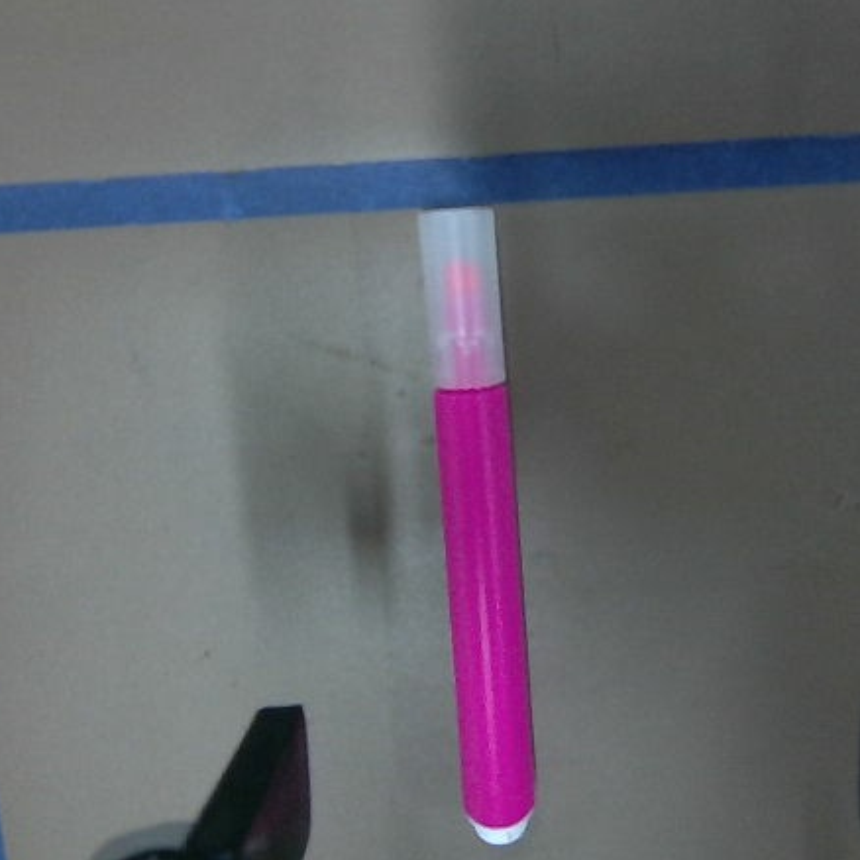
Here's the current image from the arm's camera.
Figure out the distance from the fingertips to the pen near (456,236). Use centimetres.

Measured at the fingertips, my distance to the pen is 8.7 cm.

